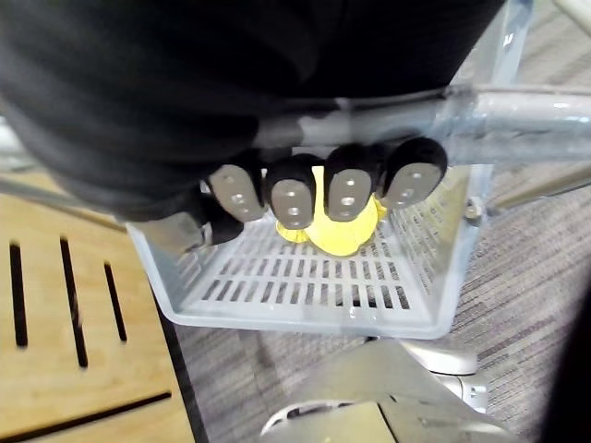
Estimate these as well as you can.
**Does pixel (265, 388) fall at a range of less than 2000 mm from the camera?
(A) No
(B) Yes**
B

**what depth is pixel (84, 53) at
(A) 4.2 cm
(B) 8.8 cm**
A

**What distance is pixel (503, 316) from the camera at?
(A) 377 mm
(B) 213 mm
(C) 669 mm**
C

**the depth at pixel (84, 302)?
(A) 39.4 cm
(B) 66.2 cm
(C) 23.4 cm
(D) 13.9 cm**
B

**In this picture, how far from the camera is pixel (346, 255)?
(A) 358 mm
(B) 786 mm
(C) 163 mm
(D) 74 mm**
A

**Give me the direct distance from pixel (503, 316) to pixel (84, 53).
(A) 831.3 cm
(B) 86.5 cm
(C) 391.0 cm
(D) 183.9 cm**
B

